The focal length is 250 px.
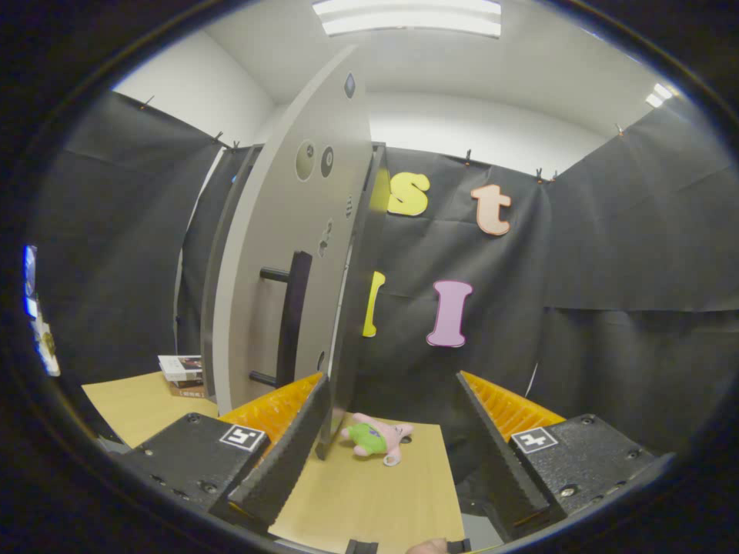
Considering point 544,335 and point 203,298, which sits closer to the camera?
point 203,298

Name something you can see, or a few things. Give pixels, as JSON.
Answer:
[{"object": "wooden table", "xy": [368, 500]}, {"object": "black bar handle", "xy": [292, 315]}, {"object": "grey shoe cabinet door", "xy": [275, 231]}]

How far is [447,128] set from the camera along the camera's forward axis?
1.211m

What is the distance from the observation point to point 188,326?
3.335 ft

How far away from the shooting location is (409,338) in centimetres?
89.8

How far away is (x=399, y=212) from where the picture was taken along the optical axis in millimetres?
950

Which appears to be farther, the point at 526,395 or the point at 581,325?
the point at 526,395

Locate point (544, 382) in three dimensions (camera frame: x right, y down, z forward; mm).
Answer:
(655, 467, 679)

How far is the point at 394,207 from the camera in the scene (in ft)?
3.134

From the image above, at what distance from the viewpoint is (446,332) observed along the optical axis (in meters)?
0.869

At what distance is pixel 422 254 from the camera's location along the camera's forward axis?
92.0cm

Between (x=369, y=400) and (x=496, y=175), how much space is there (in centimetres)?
122.5

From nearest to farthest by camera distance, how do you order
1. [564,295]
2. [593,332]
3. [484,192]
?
1. [593,332]
2. [564,295]
3. [484,192]

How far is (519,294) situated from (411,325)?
439mm

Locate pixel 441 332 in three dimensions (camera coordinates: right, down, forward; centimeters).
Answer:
(26.5, 23.9, 87.3)

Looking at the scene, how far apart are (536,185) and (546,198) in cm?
8.5

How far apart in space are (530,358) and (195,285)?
1.564 m

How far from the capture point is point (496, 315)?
2.730 ft
